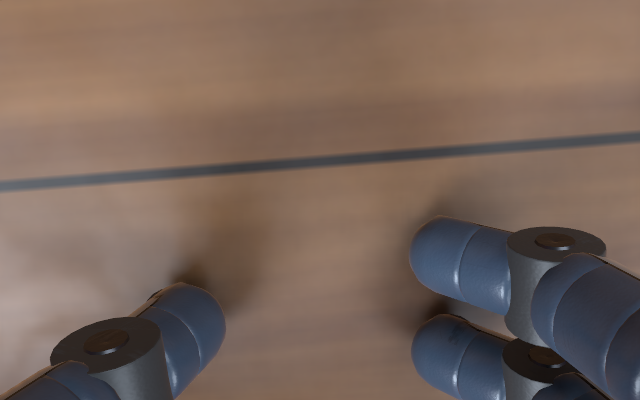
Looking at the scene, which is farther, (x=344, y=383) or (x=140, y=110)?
(x=344, y=383)

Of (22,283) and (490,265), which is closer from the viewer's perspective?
(490,265)

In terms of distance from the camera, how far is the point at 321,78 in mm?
118

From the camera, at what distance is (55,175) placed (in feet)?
0.404

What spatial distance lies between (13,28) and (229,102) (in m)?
0.043

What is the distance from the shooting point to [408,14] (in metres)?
0.115

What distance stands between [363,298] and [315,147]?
0.037 m

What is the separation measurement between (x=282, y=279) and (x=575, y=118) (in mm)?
71

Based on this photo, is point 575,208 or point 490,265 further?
point 575,208

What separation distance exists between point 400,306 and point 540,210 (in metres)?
0.037

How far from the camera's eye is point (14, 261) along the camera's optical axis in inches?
5.08

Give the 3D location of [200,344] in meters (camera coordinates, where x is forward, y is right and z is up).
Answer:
(0.114, -0.023, -0.028)

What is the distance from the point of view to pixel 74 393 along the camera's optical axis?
3.57 inches

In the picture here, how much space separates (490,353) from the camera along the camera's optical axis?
0.114 metres

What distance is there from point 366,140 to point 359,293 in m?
0.035

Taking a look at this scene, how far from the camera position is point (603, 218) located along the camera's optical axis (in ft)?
0.422

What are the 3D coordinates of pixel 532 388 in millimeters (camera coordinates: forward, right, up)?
(104, 37, -33)

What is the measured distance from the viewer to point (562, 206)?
0.418ft

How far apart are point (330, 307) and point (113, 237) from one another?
0.165 feet

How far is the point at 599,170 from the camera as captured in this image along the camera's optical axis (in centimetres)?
12.5

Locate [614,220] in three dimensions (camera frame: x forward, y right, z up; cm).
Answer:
(12.9, 6.4, -0.4)
